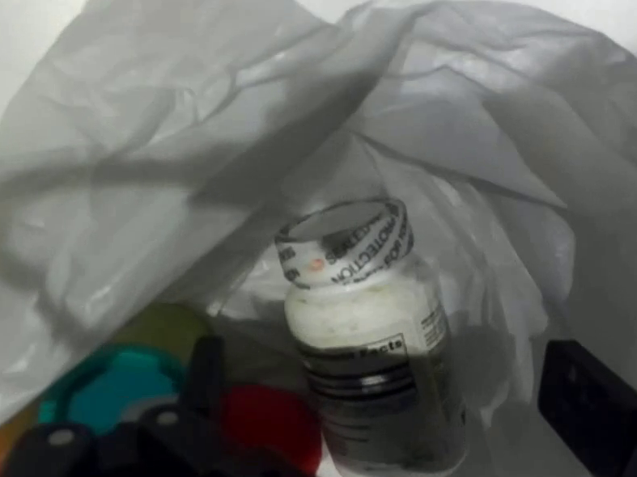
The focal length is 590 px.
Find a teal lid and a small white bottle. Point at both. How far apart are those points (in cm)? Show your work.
Teal lid: at (125, 374), depth ≈ 16.5 cm
Small white bottle: at (366, 316), depth ≈ 16.2 cm
Gap across the image ≈ 6.8 cm
Depth gap = 16.5 − 16.2 = 0.3 cm
Distance = √(gap across the image² + depth gap²) = √(6.8² + 0.3²) = 6.8 cm
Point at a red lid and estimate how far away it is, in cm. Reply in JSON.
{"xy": [269, 419], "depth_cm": 19.0}
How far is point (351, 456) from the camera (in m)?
0.18
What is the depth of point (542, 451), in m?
0.21
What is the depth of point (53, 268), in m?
0.13
